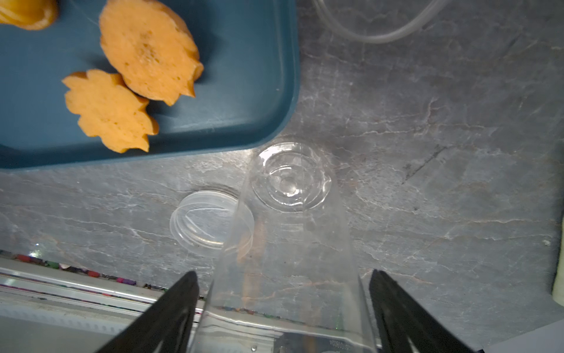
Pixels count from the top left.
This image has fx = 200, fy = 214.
How far sideways must you move the gripper to be aligned with the blue tray at (239,111)? -> Left 2.7 cm.
How far in the gripper's pointing direction does the blue tray at (239,111) lie beyond the fingertips? -> 5.7 cm.
How much reach is still needed along the approach axis to get level with the lid at (200,219)? -> 7.2 cm.
Would a move to the left bring the gripper in line with the lid at (200,219)? True or false? -> True.
What is the vertical displacement of the blue tray at (239,111) from the gripper axis in the end effector's frame? -> Up 6.5 cm.
